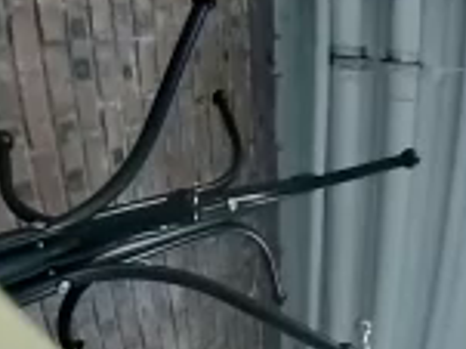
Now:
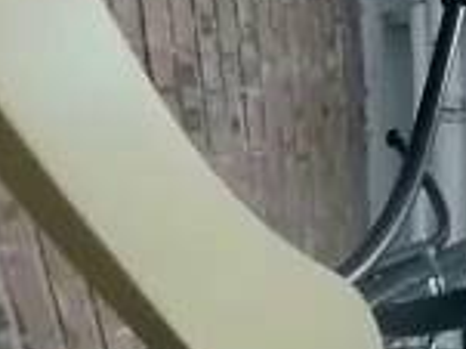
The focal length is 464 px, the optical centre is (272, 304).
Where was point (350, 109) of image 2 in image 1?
[255, 54]
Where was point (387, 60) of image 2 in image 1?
[301, 5]
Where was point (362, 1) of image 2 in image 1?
out of view
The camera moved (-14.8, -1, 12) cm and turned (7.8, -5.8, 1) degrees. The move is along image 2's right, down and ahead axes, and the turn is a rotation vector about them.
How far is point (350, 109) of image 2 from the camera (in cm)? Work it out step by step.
In image 1: (255, 54)
Lens distortion: too large to triangulate
Estimated depth ≈ 125.9 cm
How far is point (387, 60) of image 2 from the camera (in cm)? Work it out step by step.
In image 1: (301, 5)
Lens distortion: too large to triangulate
Estimated depth ≈ 137.3 cm
